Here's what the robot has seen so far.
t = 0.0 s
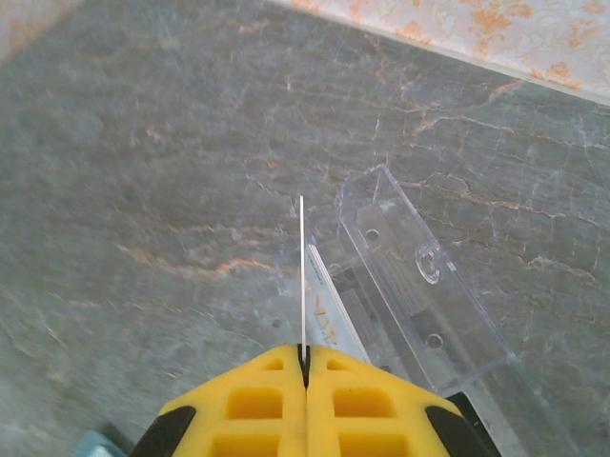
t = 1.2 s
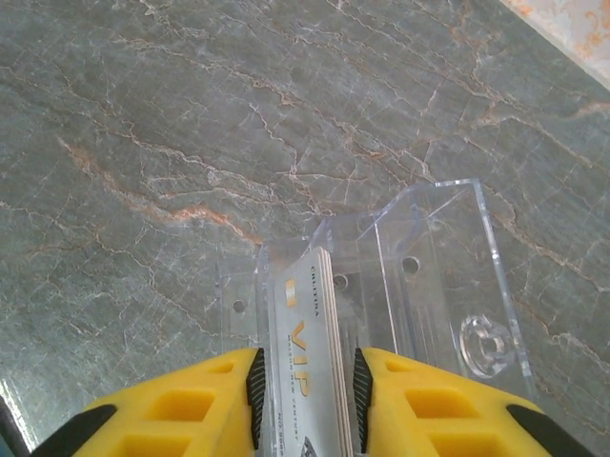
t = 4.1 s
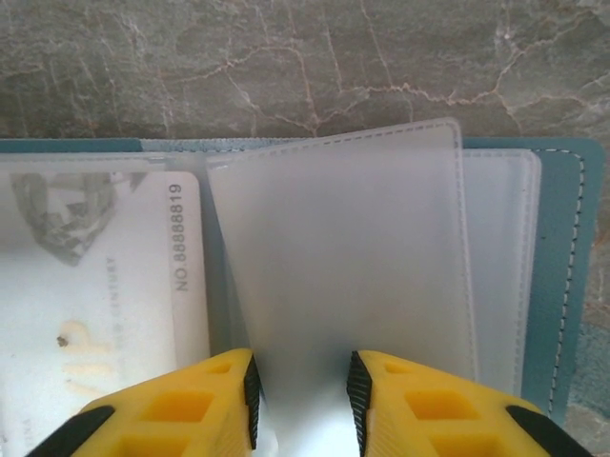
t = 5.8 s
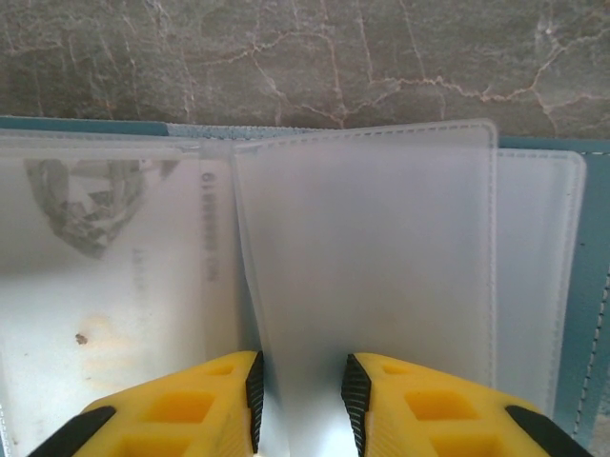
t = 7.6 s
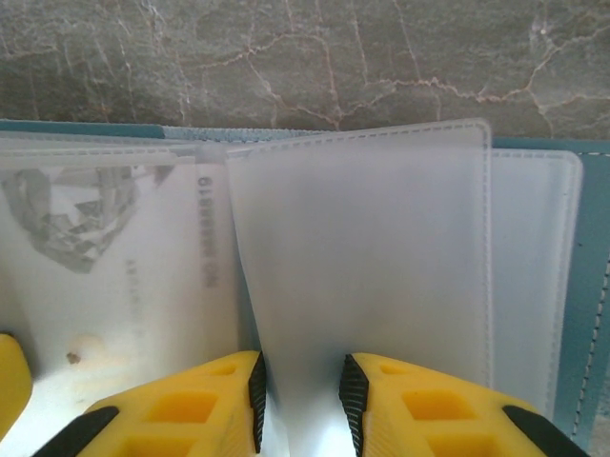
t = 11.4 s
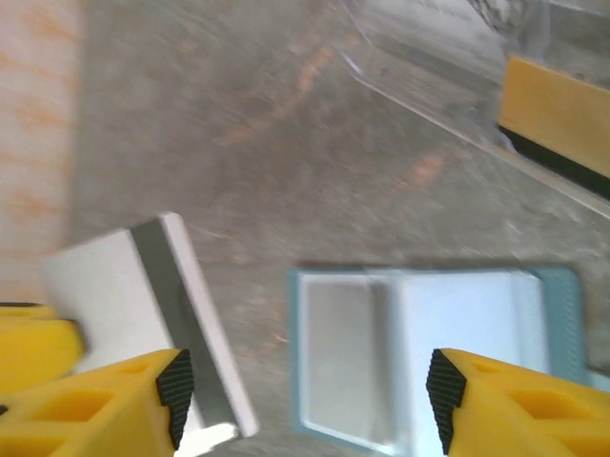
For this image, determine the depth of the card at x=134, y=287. 13.3 cm
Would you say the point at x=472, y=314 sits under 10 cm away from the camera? No
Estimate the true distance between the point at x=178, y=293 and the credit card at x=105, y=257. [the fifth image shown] 1.8 cm
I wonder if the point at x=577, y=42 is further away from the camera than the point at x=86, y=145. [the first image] No
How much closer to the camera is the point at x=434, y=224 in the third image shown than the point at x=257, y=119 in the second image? 15.9 cm
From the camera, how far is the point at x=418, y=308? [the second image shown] 20.0 cm
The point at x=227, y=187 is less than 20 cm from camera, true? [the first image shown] No
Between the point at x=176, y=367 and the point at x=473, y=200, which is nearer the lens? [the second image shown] The point at x=176, y=367
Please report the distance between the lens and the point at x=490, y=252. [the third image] 8.2 cm
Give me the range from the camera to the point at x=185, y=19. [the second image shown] 26.5 cm
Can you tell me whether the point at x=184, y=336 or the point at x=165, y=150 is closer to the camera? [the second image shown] The point at x=184, y=336
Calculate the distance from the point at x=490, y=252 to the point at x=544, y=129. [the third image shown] 3.0 cm
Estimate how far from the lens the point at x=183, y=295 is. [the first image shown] 27.7 cm
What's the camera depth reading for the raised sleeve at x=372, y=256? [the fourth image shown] 8.0 cm
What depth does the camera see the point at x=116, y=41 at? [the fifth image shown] 8.4 cm
